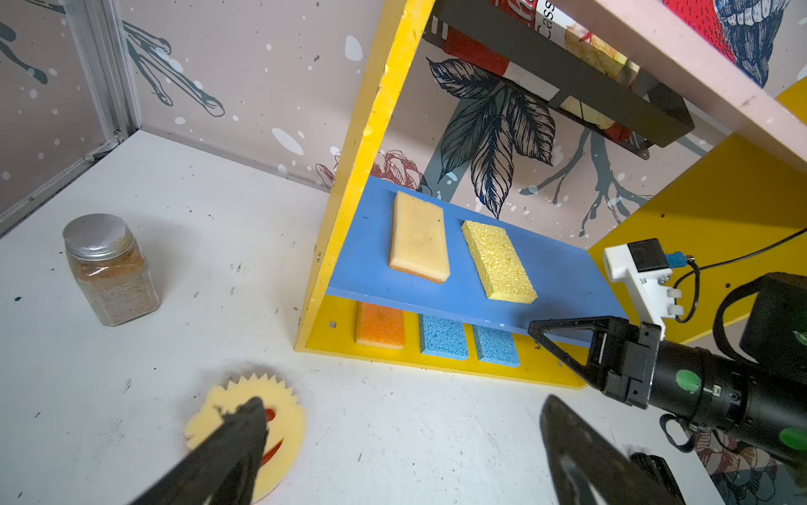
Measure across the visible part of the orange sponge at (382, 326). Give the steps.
Real span ~ 7.0 cm
Edge pixels: (357, 322), (405, 330)
Apparent span = sqrt((405 - 357)**2 + (330 - 322)**2) = 49 px
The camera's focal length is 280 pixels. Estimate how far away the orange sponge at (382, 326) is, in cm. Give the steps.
Distance from the camera = focal length * real span / apparent span = 280 * 7.0 / 49 = 40.0 cm
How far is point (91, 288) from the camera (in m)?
0.26
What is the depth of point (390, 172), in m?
0.61
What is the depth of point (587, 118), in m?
0.38
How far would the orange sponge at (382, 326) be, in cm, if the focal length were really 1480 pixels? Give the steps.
Distance from the camera = focal length * real span / apparent span = 1480 * 7.0 / 49 = 211.4 cm
